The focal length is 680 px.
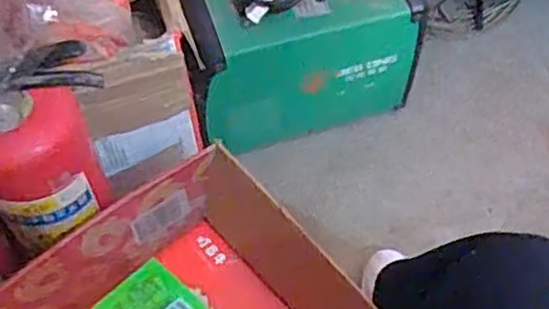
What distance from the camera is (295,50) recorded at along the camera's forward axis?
101.1 cm

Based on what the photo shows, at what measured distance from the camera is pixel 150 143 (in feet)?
3.138

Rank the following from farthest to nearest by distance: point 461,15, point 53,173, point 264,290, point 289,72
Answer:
point 461,15, point 289,72, point 264,290, point 53,173

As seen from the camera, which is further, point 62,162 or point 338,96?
point 338,96

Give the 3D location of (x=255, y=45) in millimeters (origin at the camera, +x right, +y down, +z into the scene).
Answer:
(-27, -153, 954)

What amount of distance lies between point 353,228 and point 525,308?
0.549 metres

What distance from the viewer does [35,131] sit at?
2.362 ft

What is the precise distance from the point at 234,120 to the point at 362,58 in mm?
217

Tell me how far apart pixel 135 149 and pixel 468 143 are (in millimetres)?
534

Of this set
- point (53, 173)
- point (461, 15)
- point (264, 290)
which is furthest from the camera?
point (461, 15)

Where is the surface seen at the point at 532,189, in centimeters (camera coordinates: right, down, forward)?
(40.9, 5.6, 105.8)

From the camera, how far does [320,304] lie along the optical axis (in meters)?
0.819

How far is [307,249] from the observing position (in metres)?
0.783

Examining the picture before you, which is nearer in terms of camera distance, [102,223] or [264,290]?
[102,223]

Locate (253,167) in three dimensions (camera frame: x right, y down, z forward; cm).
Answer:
(-3.4, 2.2, 114.0)

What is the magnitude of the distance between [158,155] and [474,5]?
0.673 metres

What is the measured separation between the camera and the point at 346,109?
1.080 meters

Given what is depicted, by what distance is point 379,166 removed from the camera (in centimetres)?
111.7

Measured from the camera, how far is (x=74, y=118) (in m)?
0.749

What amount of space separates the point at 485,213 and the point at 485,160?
99 mm

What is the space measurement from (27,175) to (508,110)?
2.576 ft

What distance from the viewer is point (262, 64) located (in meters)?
1.015

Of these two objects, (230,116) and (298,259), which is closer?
(298,259)
